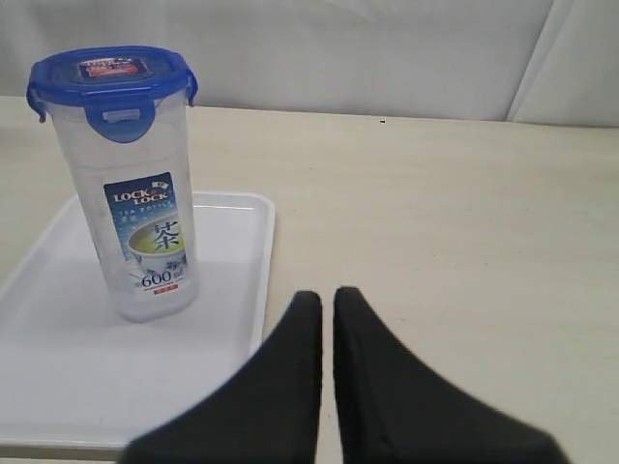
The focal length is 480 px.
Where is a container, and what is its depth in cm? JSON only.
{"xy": [114, 101], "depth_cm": 25.0}
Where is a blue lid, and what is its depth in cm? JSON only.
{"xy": [106, 79], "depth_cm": 26.4}
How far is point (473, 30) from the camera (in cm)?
62.0
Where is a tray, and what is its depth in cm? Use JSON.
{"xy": [91, 377], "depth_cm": 31.7}
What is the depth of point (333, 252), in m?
0.44
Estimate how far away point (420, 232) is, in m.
0.47
